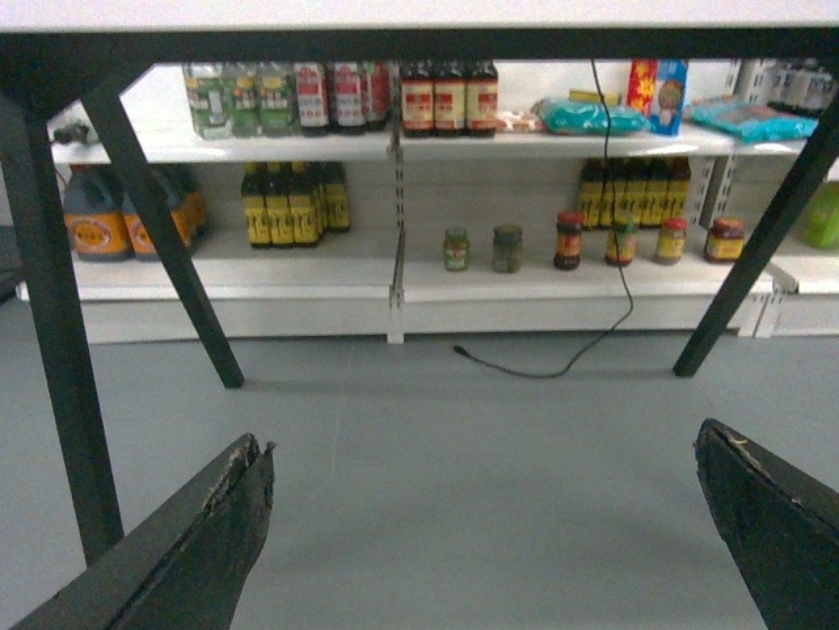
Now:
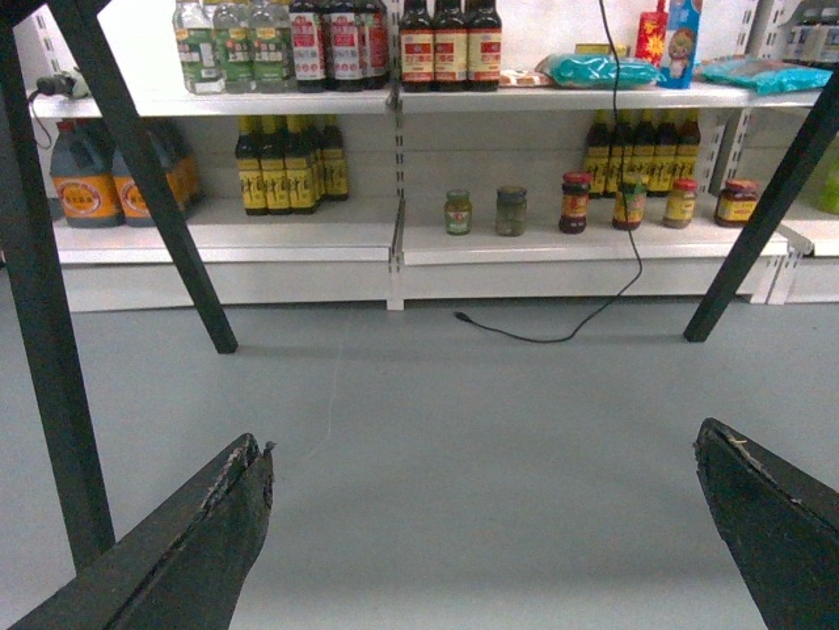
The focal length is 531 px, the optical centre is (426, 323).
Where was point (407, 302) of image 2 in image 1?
[407, 336]
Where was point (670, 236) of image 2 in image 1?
[660, 274]
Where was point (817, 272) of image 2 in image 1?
[801, 307]
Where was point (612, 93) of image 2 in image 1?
[604, 141]
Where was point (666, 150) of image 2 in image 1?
[658, 185]
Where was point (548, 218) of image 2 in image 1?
[543, 253]
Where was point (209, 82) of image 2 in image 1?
[216, 127]
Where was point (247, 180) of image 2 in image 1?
[252, 216]
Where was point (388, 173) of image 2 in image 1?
[389, 206]
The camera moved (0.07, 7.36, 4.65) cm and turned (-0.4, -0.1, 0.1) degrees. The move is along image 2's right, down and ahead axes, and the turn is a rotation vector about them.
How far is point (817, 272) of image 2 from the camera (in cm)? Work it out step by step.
In image 1: (801, 307)
Lens distortion: small
Without the rotation = (801, 307) rotated by (0.4, 0.1, -0.1) degrees = (802, 303)
Disparity in y = 303 - 272 = 31 px
Pixels from centre = 303 - 323 = -20 px
Depth = (focal length * move down - pixels from centre * move ahead) / disparity = (531 * 7.36 - (-20) * 4.65) / 31 = (3908.16 - (-93)) / 31 = 4001.16 / 31 = 129.1 cm
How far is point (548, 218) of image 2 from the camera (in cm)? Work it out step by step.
In image 1: (543, 253)
Lens distortion: small
Without the rotation = (543, 253) rotated by (0.4, 0.1, -0.1) degrees = (544, 249)
Disparity in y = 249 - 218 = 31 px
Pixels from centre = 249 - 323 = -74 px
Depth = (focal length * move down - pixels from centre * move ahead) / disparity = (531 * 7.36 - (-74) * 4.65) / 31 = (3908.16 - (-344.1)) / 31 = 4252.26 / 31 = 137.2 cm
